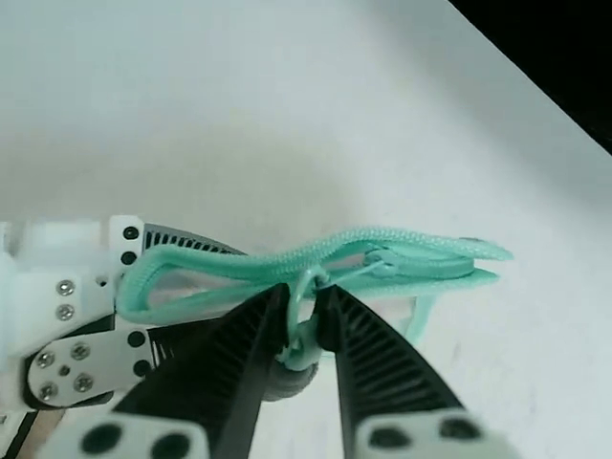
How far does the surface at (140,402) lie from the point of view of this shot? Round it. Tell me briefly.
Around 8 centimetres.
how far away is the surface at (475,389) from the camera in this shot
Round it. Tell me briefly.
About 34 centimetres from the camera.
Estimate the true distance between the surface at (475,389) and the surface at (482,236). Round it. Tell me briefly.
13 centimetres or so.
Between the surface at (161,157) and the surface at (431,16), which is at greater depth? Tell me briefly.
The surface at (431,16) is farther.
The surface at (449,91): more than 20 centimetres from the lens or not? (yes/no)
yes
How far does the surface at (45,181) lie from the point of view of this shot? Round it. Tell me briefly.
About 33 centimetres.
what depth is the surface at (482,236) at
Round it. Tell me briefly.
38 centimetres, roughly.
